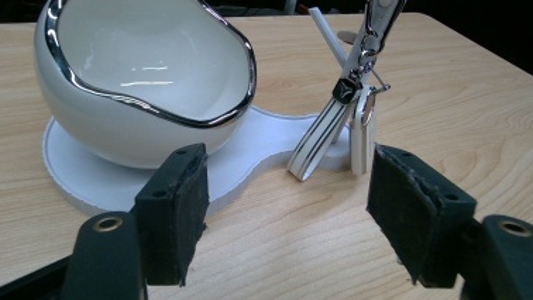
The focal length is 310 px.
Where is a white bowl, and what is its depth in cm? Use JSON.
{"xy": [145, 61], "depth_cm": 24.0}
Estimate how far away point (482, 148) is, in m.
0.322
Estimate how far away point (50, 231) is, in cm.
19.3
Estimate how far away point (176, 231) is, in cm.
7.2
